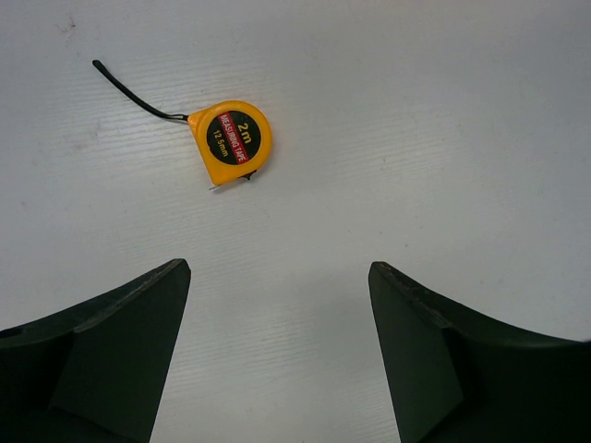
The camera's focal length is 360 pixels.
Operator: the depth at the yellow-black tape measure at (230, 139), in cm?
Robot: 27 cm.
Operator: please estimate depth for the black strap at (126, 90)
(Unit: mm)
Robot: 273 mm.
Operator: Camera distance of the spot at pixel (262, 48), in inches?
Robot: 11 in.
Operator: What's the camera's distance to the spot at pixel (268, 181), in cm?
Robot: 29 cm.
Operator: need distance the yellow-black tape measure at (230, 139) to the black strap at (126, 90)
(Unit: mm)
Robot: 90 mm.
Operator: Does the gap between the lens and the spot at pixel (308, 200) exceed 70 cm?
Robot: No.
